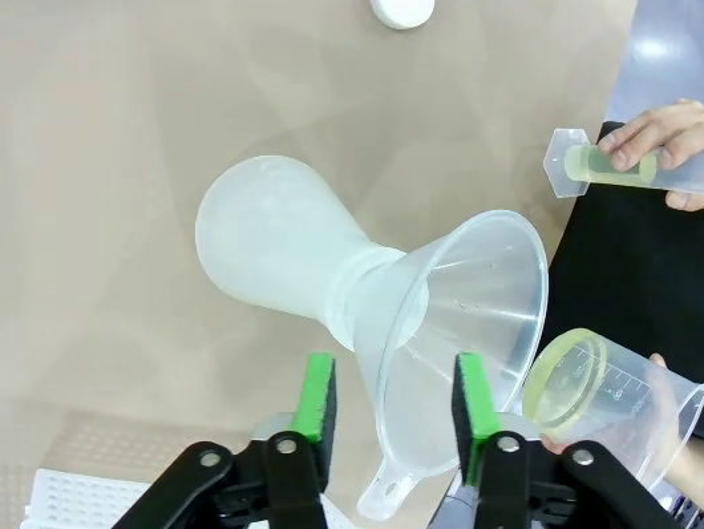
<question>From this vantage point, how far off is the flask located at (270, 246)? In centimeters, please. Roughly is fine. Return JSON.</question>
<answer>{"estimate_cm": 25}</answer>
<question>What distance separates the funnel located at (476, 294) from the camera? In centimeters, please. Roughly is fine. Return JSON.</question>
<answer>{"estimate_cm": 20}</answer>
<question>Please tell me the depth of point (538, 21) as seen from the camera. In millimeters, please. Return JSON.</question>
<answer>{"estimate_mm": 411}</answer>
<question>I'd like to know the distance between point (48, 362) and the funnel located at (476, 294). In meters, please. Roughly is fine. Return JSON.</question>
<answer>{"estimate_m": 0.29}</answer>
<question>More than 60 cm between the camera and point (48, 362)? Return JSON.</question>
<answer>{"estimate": false}</answer>
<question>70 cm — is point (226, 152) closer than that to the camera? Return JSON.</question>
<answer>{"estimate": true}</answer>
